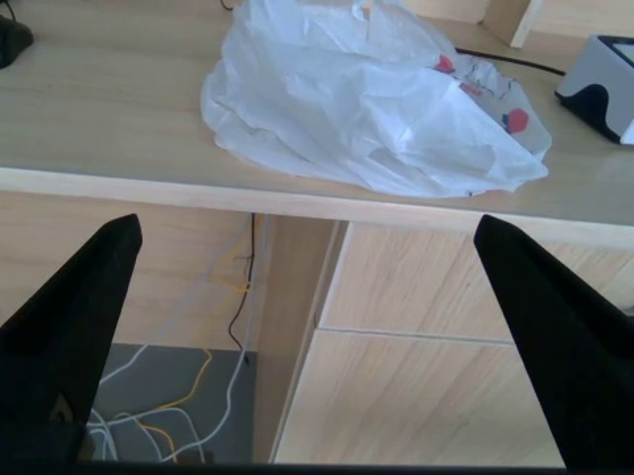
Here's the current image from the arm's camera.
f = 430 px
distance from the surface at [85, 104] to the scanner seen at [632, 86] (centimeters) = 49.0
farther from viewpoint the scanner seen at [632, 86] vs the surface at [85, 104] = scanner seen at [632, 86]
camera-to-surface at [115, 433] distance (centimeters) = 101.0
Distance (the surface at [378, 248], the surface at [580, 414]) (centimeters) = 25.6
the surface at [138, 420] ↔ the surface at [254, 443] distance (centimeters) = 29.7
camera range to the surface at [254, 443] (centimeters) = 102.1
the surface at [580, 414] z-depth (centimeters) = 8.7
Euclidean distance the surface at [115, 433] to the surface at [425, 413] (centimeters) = 82.8
